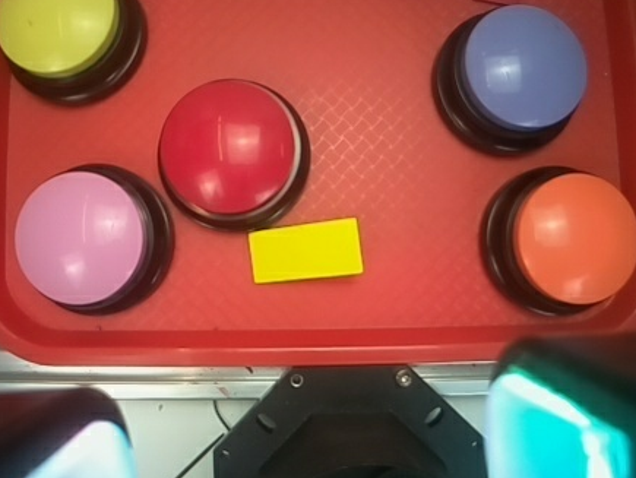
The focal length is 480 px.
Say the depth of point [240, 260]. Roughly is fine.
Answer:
11 inches.
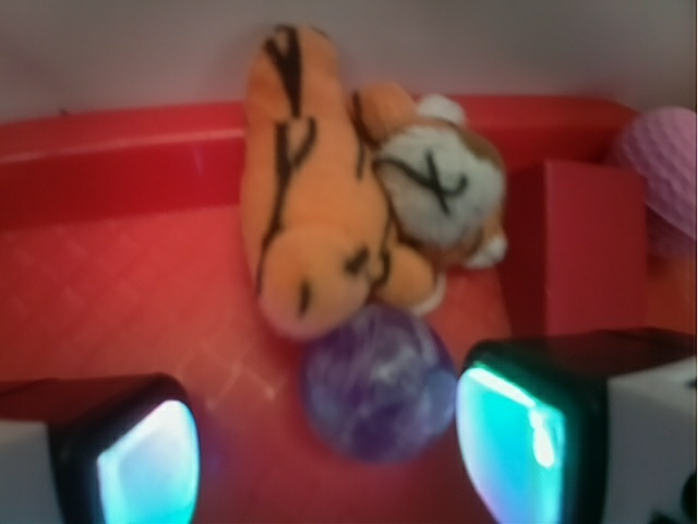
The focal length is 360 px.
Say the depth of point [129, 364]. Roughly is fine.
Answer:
3 inches.
